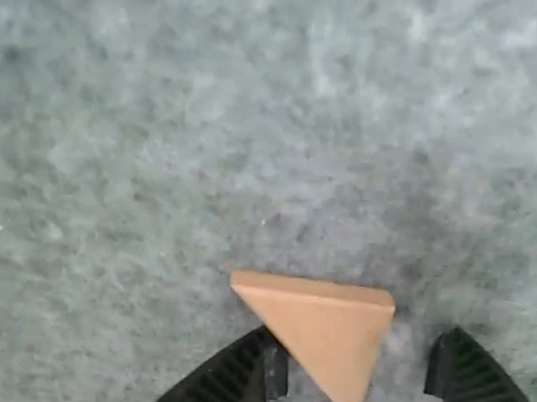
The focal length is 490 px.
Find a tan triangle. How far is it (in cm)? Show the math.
Pixel: (324, 325)
Opposite edges: (289, 351), (362, 287)
Apparent size = √((362 - 289)² + (351 - 287)²) = 97 px
True size ≈ 2.3 cm
Distance = focal length × true size / apparent size = 490 × 2.3 / 97 = 11.6 cm
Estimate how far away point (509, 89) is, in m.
0.09
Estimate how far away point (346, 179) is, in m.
0.10
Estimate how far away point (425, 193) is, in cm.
10.2
